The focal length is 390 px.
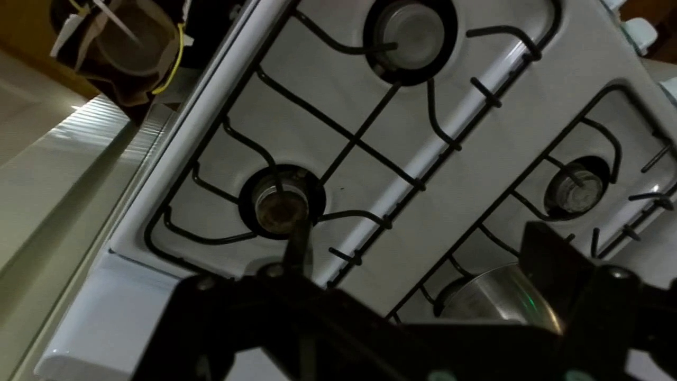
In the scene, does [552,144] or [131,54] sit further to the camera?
[131,54]

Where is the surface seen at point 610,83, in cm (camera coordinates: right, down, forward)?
(29.8, -11.9, 43.0)

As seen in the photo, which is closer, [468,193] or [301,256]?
[301,256]

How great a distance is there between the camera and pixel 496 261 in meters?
0.531

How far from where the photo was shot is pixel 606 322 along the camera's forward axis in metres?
0.087

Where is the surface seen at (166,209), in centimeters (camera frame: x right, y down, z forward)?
(-17.8, 1.8, 39.6)

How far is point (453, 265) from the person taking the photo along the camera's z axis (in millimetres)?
515

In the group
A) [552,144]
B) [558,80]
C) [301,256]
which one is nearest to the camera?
[301,256]

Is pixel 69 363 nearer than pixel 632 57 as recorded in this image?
Yes

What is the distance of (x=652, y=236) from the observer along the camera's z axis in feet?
1.878

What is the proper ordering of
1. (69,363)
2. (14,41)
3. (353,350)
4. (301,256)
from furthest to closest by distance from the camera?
(14,41) > (69,363) > (301,256) > (353,350)

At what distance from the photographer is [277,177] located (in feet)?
1.321

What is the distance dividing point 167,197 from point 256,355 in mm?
206

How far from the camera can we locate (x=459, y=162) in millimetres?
443

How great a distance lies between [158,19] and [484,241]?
495mm

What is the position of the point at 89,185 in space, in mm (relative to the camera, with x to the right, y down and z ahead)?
(-376, -9, 580)

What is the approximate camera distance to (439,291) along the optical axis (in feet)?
1.767

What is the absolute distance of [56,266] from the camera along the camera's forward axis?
1.533 ft

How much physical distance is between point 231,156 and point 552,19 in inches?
13.64

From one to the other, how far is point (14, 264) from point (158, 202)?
21.6 centimetres

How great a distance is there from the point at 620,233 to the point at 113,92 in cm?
72.4

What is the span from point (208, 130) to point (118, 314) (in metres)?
0.198

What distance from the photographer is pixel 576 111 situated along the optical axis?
0.439 m
